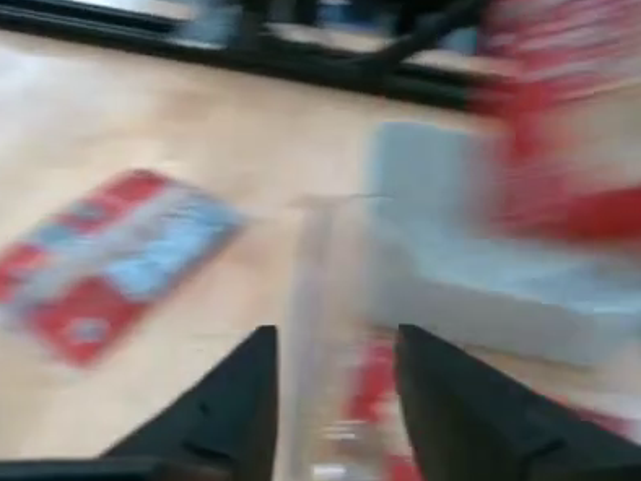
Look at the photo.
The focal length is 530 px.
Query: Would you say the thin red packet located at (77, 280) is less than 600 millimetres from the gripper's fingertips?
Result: Yes.
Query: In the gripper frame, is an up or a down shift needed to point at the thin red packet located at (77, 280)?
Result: Down.
